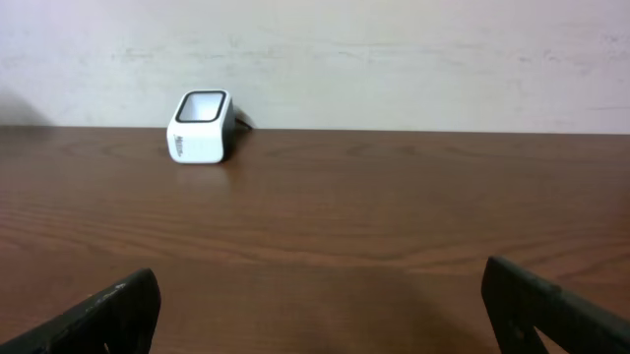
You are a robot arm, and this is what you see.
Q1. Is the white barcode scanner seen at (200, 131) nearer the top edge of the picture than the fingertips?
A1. yes

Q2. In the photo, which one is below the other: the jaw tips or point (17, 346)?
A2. point (17, 346)

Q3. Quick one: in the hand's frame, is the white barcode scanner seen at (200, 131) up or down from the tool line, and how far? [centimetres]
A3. down 6.7

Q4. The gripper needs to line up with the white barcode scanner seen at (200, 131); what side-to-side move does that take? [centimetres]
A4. left 17.1

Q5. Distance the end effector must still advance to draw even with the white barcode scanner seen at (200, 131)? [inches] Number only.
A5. 15.4

